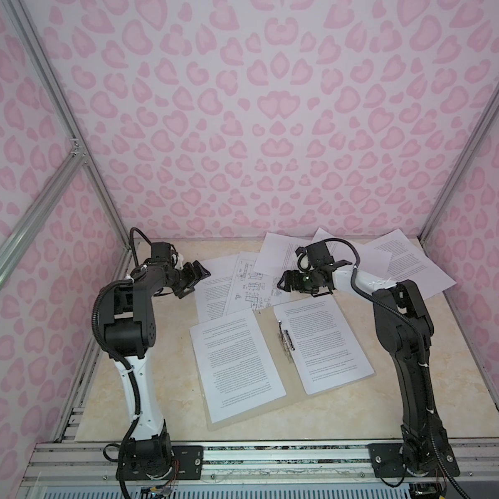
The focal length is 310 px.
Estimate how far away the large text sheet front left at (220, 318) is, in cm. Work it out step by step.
Real span ~ 20.7 cm
Opposite edges: (188, 327), (251, 308)
Span in pixels = sqrt((251 - 188)**2 + (327 - 308)**2) = 66 px
Distance from the camera = focal length * real span / span in pixels = 310 * 20.7 / 66 = 97.2 cm
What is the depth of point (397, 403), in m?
0.842
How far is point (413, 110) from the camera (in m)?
0.900
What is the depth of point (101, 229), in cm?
110.7
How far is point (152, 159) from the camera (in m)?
1.005
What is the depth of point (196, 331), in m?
0.983
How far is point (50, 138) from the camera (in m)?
0.836
